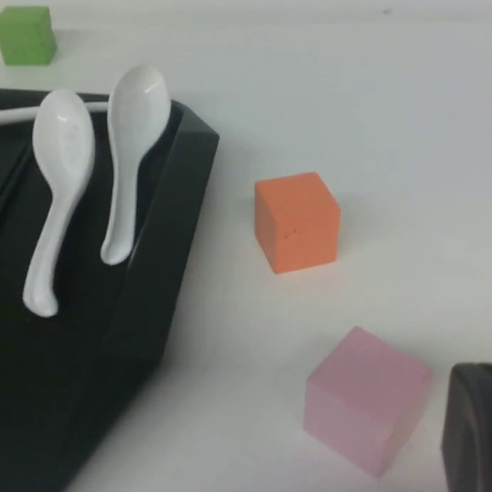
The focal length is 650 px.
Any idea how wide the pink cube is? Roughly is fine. 2in
